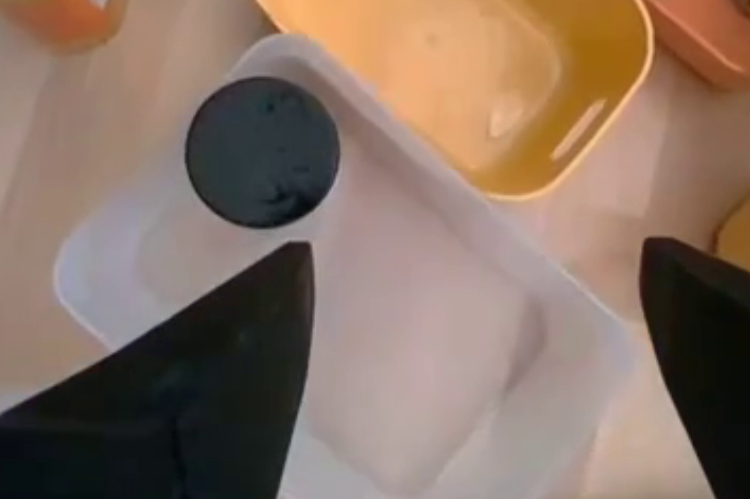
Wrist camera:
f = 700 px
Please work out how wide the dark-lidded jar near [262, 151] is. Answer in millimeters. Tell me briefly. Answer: 44 mm
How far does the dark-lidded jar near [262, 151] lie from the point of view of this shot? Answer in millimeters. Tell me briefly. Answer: Depth: 202 mm.
